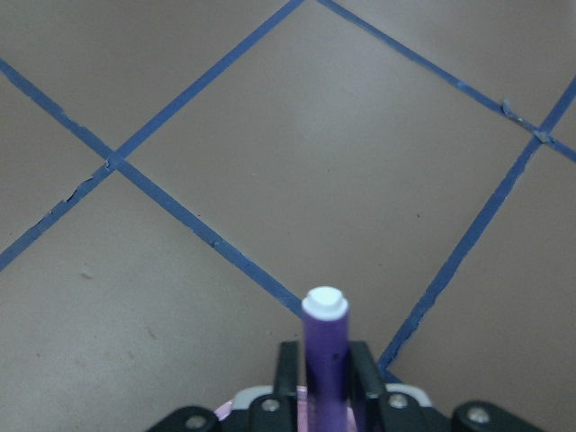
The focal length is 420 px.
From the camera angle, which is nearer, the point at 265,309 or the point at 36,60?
the point at 265,309

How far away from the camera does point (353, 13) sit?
386 mm

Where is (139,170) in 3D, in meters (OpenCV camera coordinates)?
(-0.114, -0.036, 0.315)

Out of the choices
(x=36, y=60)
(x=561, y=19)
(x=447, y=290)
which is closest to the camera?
(x=447, y=290)

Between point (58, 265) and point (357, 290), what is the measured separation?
0.677 feet

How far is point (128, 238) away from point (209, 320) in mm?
83

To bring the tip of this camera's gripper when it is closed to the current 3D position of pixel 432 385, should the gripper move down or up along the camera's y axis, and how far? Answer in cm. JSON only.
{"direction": "down", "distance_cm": 5.1}

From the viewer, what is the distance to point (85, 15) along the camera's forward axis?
0.368m

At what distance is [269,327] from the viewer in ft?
0.910

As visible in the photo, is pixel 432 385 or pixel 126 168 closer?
pixel 432 385

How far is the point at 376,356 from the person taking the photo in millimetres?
274

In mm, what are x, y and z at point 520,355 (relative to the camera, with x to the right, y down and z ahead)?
(154, 93, 279)

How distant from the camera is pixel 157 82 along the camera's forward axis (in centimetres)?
34.6

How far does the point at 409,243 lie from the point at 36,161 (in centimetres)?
28.5

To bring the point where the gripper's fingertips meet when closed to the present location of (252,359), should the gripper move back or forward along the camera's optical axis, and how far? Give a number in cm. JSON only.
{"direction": "forward", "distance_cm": 10.9}

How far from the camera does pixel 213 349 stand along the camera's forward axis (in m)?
0.270

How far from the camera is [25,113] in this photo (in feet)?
1.075

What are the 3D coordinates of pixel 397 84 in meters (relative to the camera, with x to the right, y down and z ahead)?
(0.092, -0.115, 0.359)

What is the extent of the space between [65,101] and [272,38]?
181 millimetres

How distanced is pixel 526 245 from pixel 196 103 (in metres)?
0.277

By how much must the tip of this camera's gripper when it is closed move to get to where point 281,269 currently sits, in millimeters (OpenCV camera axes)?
(-19, -21, 132)

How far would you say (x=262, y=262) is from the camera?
0.963 ft

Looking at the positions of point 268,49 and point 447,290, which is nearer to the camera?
point 447,290

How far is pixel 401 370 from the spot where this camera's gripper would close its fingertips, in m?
0.133

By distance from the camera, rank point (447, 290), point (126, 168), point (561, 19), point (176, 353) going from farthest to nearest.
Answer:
point (561, 19)
point (126, 168)
point (447, 290)
point (176, 353)

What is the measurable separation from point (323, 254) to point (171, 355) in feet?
0.399

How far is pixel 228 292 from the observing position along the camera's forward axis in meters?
0.285
